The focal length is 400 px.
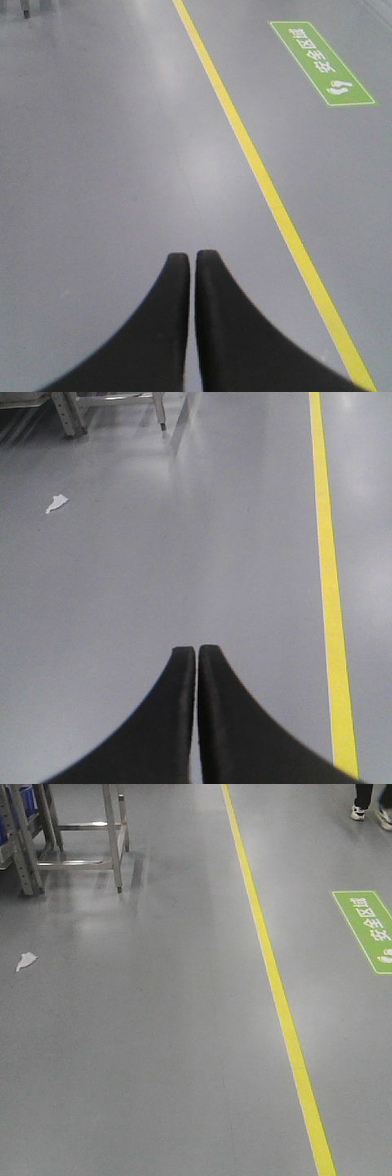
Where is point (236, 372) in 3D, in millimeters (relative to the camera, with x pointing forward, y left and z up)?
(65, -6, -28)

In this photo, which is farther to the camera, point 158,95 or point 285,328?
point 158,95

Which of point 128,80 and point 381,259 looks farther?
point 128,80

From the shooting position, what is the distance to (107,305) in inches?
44.10

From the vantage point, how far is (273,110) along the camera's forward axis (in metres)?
1.808

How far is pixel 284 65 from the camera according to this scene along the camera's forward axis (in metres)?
2.082

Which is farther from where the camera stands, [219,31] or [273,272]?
[219,31]

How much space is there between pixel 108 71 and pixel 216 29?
2.467 ft

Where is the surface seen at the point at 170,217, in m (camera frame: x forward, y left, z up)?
(1.339, 0.085, -0.071)

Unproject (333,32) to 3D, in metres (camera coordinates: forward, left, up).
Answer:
(2.446, -0.847, 1.005)

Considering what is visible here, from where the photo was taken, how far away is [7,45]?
181.0 centimetres

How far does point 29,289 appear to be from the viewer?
3.665 feet

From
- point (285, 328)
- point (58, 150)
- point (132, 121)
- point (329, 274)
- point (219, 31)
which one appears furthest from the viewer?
point (219, 31)

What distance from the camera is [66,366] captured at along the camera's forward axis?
3.320ft

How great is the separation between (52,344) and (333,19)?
8.108ft

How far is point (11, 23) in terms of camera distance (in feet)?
6.329

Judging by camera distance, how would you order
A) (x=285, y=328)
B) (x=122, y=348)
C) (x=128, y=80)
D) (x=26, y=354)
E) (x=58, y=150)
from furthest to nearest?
(x=128, y=80)
(x=58, y=150)
(x=285, y=328)
(x=26, y=354)
(x=122, y=348)

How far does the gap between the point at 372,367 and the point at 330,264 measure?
315 millimetres

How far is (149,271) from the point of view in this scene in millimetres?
1202

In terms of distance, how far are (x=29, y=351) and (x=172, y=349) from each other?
109.4 centimetres

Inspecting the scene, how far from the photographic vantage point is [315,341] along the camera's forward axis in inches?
45.15

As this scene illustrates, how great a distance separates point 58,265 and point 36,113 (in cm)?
68.6

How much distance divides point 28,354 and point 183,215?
0.599m
